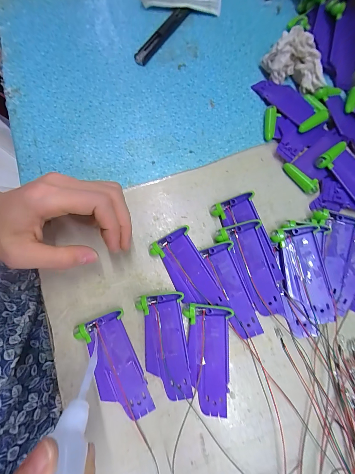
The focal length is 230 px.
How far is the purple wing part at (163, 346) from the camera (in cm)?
20.3
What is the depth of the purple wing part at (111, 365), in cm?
19.7
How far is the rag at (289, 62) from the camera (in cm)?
26.8
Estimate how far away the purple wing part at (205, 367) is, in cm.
19.9
